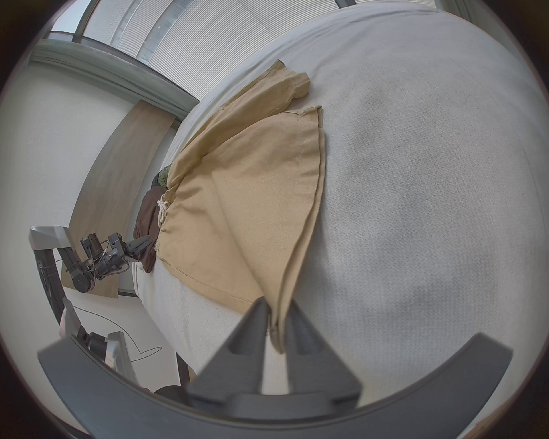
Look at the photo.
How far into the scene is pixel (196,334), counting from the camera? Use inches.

About 7 inches from the camera.

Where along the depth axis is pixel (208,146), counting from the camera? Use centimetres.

22 centimetres from the camera.

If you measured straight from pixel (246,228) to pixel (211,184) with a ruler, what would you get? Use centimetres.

Straight line: 13 centimetres.

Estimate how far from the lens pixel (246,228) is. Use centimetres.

It's roughly 14 centimetres from the lens.

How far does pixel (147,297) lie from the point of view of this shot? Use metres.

That's 0.39 metres.

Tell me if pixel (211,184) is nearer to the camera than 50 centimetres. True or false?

True.

